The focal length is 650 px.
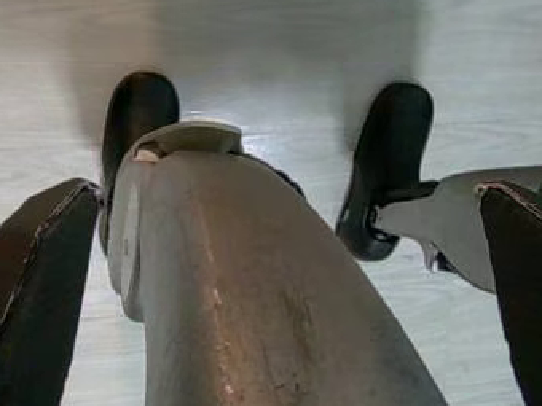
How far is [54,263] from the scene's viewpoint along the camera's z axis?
8.8 cm

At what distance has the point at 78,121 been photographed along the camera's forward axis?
586 mm

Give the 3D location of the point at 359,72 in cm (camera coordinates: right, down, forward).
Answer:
(8.7, -12.9, 63.2)

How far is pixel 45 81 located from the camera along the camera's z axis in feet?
1.857

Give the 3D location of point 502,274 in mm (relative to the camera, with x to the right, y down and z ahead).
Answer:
(38, 11, 108)

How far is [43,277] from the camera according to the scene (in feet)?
0.276

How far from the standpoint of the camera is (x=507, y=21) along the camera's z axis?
25.61 inches

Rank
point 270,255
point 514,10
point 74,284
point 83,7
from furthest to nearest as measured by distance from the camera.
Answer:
point 514,10 → point 83,7 → point 270,255 → point 74,284

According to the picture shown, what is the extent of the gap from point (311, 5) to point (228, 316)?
497 mm

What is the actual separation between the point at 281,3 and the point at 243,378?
0.506 metres

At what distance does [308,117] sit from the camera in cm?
63.7

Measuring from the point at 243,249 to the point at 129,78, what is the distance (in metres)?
0.437

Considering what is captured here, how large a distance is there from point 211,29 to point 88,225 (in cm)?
50.5

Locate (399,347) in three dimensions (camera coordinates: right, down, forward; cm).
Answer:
(2.9, 3.3, 15.3)

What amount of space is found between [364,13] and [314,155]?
14.8 cm

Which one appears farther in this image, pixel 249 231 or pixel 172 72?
pixel 172 72

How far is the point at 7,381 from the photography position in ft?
0.244

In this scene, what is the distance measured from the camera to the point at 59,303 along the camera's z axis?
0.298 feet

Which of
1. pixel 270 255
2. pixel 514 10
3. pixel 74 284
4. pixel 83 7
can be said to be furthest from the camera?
pixel 514 10

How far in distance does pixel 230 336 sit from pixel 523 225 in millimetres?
69

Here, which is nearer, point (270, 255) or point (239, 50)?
point (270, 255)

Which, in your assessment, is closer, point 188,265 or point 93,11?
point 188,265

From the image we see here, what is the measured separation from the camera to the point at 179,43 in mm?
581
